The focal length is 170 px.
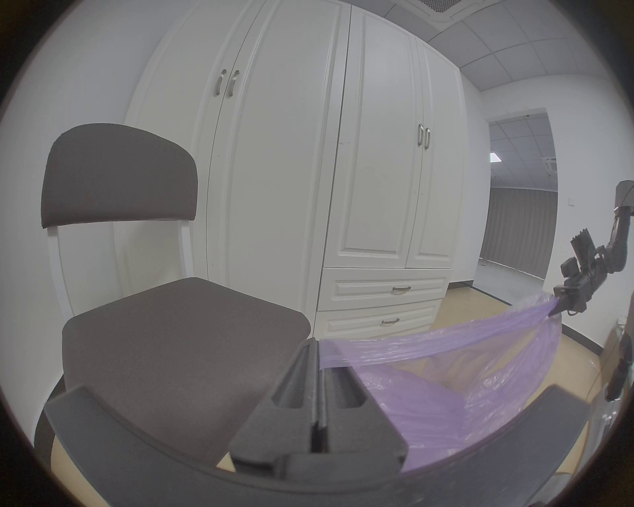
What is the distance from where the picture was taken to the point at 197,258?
0.495 m

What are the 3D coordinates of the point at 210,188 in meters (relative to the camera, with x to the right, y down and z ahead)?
(-0.327, -0.202, 0.454)

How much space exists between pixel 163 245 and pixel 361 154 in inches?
29.36

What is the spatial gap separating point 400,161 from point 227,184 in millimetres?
637

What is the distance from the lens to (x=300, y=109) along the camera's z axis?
0.456m

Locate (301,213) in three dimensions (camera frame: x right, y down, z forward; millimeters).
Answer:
(-51, -133, 548)

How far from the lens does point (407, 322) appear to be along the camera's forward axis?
2.735 feet

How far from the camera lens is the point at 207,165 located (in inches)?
17.06

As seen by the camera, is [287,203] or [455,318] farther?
[455,318]

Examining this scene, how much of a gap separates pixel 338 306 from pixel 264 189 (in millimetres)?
515

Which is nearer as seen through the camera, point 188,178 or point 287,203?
point 188,178

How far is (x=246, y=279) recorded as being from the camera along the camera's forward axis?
1.823 feet

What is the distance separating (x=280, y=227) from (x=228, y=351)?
40.9 centimetres

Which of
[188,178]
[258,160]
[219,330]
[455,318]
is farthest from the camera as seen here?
[455,318]

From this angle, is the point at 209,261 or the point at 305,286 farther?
the point at 305,286

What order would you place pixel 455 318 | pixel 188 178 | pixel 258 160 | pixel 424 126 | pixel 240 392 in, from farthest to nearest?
pixel 455 318 → pixel 424 126 → pixel 258 160 → pixel 188 178 → pixel 240 392

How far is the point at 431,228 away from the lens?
2.353 feet

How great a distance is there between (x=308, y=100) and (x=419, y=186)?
555 millimetres

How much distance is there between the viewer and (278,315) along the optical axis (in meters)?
0.313

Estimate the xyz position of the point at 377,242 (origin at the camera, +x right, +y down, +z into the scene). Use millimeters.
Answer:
(240, -48, 653)

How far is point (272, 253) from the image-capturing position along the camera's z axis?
1.829 feet

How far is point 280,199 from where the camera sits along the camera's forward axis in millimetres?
520

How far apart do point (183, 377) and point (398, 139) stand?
2.884ft
